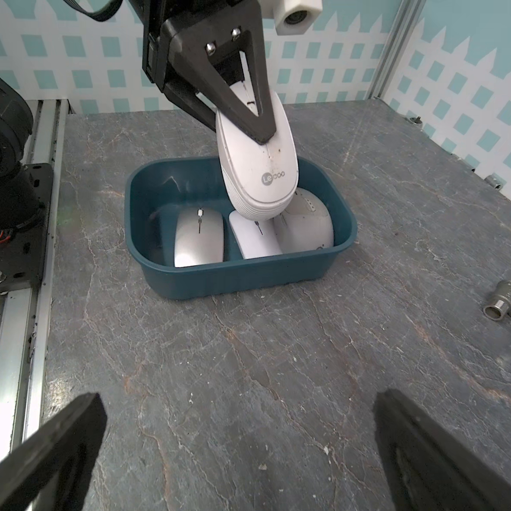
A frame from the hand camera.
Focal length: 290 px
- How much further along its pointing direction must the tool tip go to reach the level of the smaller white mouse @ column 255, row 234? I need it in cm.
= 26.0
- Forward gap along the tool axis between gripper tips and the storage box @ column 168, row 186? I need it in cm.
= 31.2
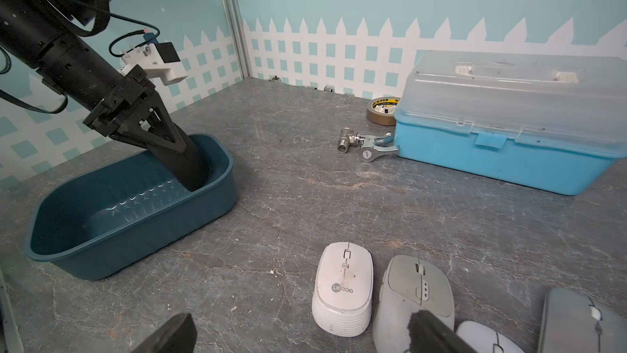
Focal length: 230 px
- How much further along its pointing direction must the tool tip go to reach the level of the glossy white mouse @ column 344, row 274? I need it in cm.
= 11.7
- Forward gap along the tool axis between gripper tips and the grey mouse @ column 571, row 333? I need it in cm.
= 6.9
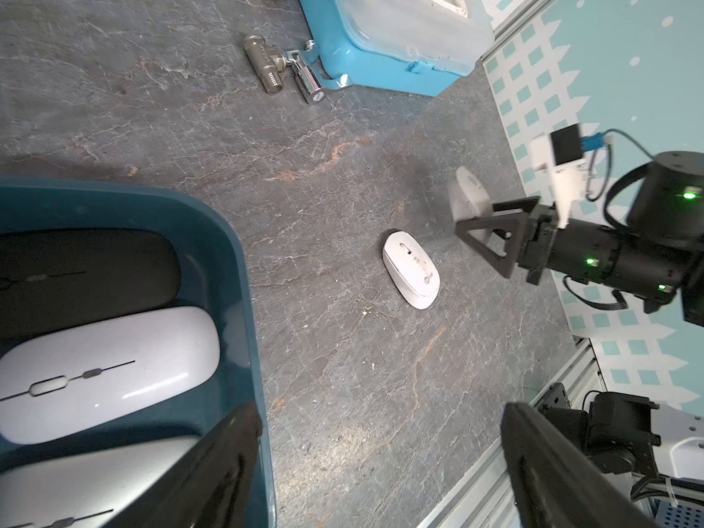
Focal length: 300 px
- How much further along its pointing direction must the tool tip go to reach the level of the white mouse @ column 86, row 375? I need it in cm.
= 6.5
